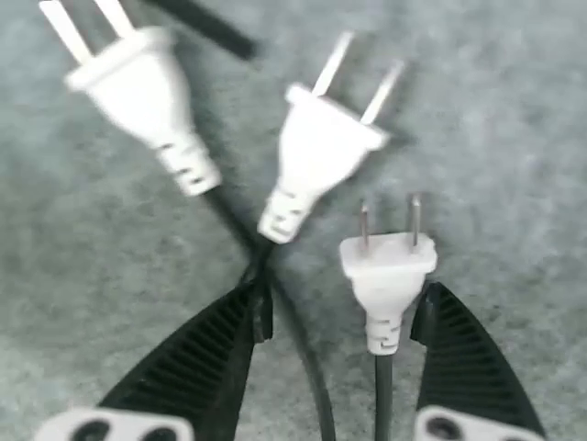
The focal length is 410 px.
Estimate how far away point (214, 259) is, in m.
0.15
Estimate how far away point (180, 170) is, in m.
0.13
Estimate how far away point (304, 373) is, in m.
0.17
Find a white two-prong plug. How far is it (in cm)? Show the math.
Pixel: (386, 266)
Endpoints: (353, 287), (435, 261)
Size in pixels = √((435 − 353)² + (287 − 261)²) = 86 px
Physical size ≈ 2.7 cm
Distance from the camera = focal length × physical size / size in pixels = 410 × 2.7 / 86 = 12.9 cm
